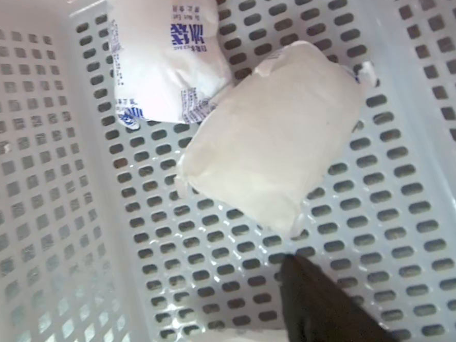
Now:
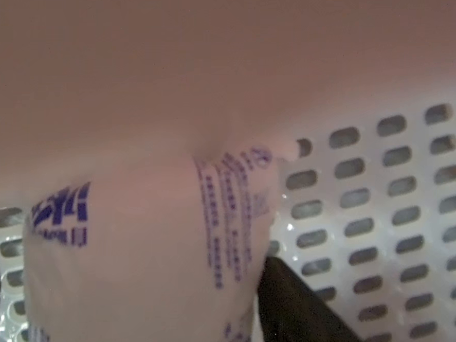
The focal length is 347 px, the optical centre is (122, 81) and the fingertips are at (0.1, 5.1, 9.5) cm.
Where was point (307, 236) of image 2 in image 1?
[244, 3]
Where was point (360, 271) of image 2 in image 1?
[277, 18]
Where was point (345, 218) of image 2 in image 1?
out of view
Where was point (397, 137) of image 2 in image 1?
out of view
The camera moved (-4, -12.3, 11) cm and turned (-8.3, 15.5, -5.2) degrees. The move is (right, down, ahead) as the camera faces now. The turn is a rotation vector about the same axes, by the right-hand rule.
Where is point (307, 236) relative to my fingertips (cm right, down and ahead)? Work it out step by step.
Match in image 1: (244, 3)
Lens distortion: small
Without the rotation = (244, 3) rotated by (8.3, -15.5, 5.2) degrees = (157, -39)
Disparity in y = -39 - 236 = -275 px
Pixels from centre = -39 - 81 = -120 px
Depth = (focal length * move down - pixels from centre * move ahead) / disparity = (347 * (-12.3) - (-120) * 11) / (-275) = (-4268.1 - (-1320)) / (-275) = -2948.1 / (-275) = 10.7 cm
Right of the camera ~ 5.7 cm
Down from the camera ~ 4.5 cm
Offset = (right, down, depth) - fingertips = (5.7, 4.5, 10.7) - (0.1, 5.1, 9.5) = (5.6, -0.6, 1.2) cm
Between the fingers? no
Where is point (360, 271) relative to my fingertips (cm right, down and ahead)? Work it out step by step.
Match in image 1: (277, 18)
Lens distortion: small
Without the rotation = (277, 18) rotated by (8.3, -15.5, 5.2) degrees = (184, -19)
Disparity in y = -19 - 271 = -290 px
Pixels from centre = -19 - 81 = -100 px
Depth = (focal length * move down - pixels from centre * move ahead) / disparity = (347 * (-12.3) - (-100) * 11) / (-290) = (-4268.1 - (-1100)) / (-290) = -3168.1 / (-290) = 10.9 cm
Right of the camera ~ 7.5 cm
Down from the camera ~ 5.6 cm
Offset = (right, down, depth) - fingertips = (7.5, 5.6, 10.9) - (0.1, 5.1, 9.5) = (7.4, 0.5, 1.4) cm
Between the fingers? no
